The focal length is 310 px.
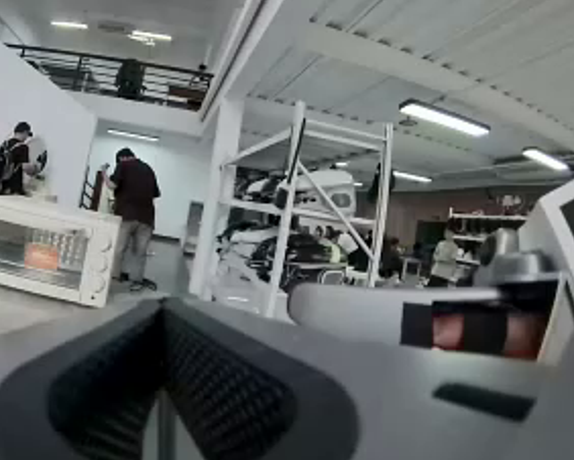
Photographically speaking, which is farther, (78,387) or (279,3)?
(279,3)

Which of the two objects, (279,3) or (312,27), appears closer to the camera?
(279,3)

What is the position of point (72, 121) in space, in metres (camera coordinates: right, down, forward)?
(-2.907, -1.450, 3.303)

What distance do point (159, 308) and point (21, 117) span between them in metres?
4.651

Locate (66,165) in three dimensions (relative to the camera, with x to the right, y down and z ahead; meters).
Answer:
(-2.917, -0.767, 3.306)

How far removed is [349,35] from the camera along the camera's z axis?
7.322ft

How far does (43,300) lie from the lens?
678mm

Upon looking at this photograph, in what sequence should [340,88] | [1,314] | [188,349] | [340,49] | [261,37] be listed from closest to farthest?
[188,349]
[1,314]
[261,37]
[340,49]
[340,88]

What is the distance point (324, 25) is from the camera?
214.2 cm

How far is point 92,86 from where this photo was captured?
445.8 cm

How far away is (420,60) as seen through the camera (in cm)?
254.1

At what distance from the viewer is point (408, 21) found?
2.028m

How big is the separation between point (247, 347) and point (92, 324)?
0.150 ft

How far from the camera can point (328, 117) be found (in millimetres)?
4286

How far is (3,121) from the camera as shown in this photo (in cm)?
268.6

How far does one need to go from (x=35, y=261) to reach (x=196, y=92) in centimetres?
555.5

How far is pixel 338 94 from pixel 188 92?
10.634 feet

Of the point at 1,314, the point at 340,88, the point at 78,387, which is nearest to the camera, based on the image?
the point at 78,387

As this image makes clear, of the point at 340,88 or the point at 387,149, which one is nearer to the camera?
the point at 387,149

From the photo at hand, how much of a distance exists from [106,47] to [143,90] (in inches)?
61.07

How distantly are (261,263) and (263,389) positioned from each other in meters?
1.867

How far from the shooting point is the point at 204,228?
340.6 cm

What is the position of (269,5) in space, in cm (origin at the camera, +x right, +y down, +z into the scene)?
(-0.1, -149.2, 176.9)
